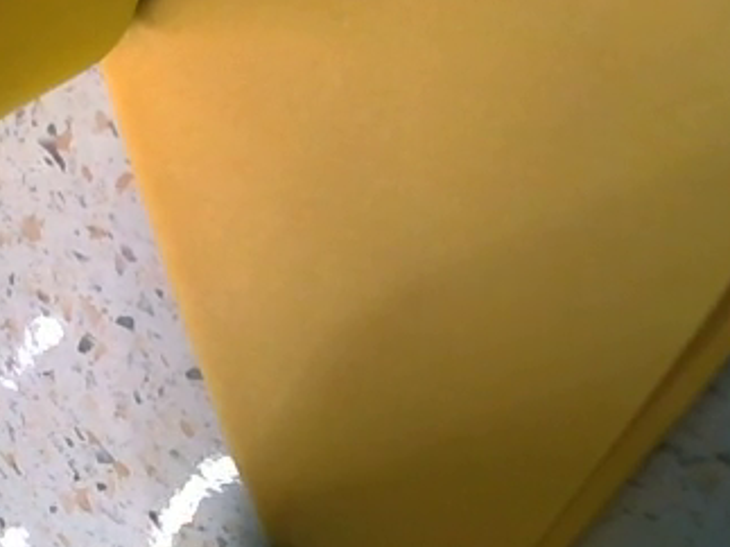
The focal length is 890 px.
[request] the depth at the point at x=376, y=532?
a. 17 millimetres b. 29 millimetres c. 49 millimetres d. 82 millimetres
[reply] d
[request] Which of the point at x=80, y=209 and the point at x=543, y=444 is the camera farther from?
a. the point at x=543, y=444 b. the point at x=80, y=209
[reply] b
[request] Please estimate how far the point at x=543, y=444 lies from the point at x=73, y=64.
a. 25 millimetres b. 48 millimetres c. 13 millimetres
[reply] b
